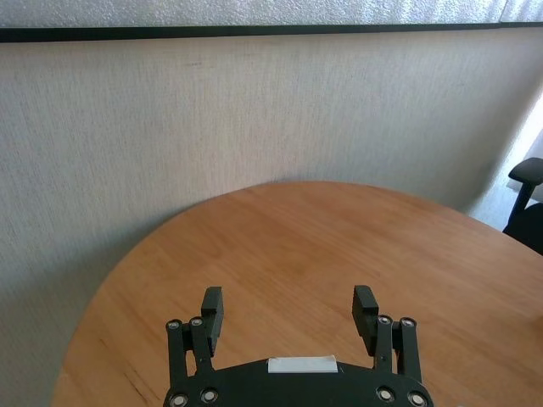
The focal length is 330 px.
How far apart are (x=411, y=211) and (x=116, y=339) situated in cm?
44.9

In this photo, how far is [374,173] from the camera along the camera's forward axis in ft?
2.508

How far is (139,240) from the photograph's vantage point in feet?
1.641

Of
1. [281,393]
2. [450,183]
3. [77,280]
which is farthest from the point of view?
[450,183]

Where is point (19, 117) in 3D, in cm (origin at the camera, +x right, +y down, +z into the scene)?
(-25.8, -9.3, 34.2)

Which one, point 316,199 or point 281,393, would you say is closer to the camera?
point 281,393

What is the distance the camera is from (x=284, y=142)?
0.566 m

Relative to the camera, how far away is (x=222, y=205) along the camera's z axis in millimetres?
521

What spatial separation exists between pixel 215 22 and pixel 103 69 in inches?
5.37

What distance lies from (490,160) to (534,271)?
838 millimetres

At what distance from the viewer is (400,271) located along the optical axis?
0.418 meters

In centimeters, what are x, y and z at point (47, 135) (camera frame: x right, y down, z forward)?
(-24.3, -7.9, 36.5)

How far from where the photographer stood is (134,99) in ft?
1.305

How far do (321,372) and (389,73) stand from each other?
2.089 ft

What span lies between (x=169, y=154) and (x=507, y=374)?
453mm

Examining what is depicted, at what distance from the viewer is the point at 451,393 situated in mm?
293

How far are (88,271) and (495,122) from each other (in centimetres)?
111.9

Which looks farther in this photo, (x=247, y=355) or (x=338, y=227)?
(x=338, y=227)

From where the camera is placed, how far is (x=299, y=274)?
40.7 cm

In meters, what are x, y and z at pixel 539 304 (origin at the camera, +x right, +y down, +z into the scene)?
(0.315, 0.114, 0.383)

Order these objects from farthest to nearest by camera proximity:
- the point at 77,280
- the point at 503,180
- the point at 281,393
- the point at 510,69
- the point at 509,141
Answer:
1. the point at 503,180
2. the point at 509,141
3. the point at 510,69
4. the point at 77,280
5. the point at 281,393

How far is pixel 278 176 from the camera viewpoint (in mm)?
598

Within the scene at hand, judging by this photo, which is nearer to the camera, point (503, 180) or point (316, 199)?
point (316, 199)
